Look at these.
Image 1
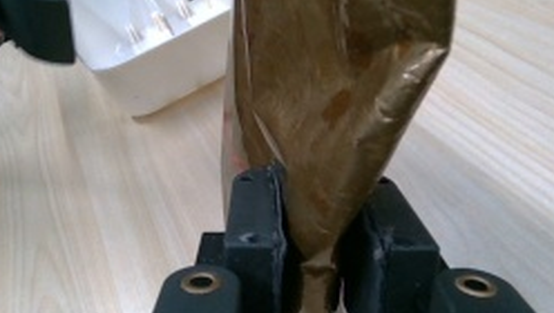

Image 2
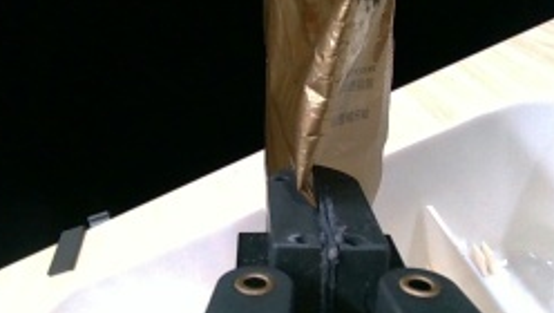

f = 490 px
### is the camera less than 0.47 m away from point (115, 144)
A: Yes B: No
B

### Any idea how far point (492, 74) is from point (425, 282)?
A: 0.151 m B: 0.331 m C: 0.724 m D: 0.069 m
B

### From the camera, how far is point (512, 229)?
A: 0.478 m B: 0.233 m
B

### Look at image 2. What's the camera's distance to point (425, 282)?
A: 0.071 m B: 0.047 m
A

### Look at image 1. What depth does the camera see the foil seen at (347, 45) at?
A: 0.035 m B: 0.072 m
B

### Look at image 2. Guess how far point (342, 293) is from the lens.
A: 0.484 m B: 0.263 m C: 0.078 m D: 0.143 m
C

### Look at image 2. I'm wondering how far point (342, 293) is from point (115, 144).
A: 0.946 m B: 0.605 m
A

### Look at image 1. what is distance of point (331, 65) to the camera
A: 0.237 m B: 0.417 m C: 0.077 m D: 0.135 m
C

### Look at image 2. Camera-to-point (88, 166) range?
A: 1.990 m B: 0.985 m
B

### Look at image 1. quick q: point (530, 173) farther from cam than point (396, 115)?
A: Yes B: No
A

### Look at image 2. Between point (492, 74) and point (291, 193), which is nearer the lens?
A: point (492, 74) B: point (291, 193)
B

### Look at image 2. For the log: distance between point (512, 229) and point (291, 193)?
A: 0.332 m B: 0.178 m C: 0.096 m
B

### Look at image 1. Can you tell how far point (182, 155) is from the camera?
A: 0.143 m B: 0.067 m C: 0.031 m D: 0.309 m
D

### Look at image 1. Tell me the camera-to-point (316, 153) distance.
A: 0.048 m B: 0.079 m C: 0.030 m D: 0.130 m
B

